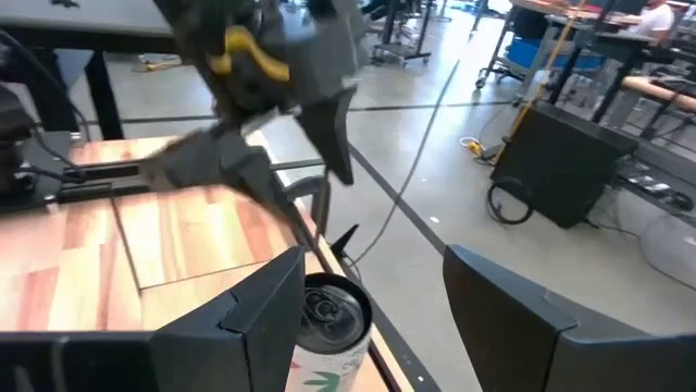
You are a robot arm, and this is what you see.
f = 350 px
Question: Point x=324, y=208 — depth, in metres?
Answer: 0.615 metres.

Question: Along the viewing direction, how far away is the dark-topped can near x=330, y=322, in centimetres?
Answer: 20.6 centimetres.

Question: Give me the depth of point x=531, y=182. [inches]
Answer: 85.1 inches.

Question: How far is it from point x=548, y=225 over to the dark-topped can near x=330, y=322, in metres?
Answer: 2.322 metres.

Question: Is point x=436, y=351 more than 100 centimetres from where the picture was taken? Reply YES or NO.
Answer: YES.

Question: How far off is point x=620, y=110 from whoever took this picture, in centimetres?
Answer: 218.9 centimetres.

